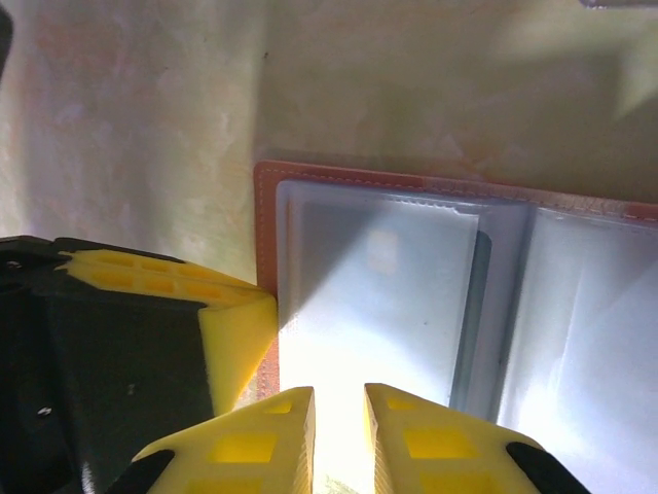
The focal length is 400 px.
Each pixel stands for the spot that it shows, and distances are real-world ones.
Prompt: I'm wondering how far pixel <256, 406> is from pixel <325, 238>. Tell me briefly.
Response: 2.0 inches or so.

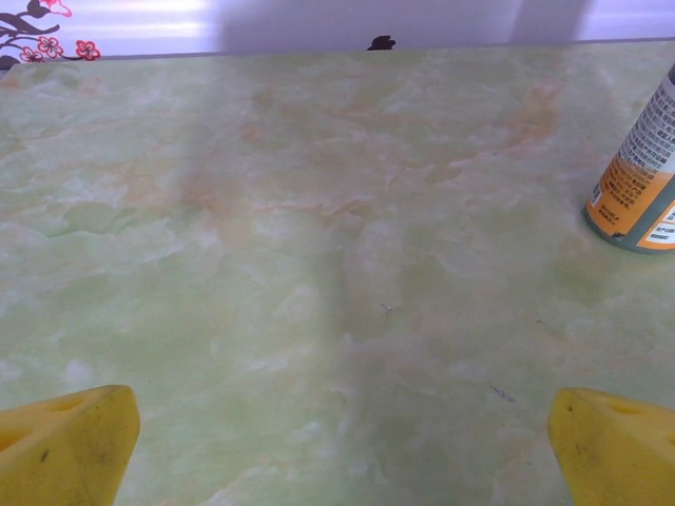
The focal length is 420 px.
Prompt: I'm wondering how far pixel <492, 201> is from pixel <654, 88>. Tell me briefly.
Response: 9.6 inches or so.

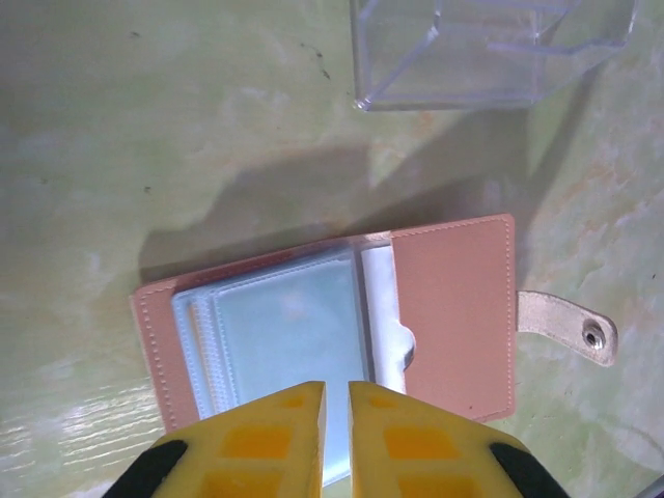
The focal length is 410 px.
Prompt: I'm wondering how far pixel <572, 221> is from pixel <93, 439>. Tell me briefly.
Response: 10.3 inches or so.

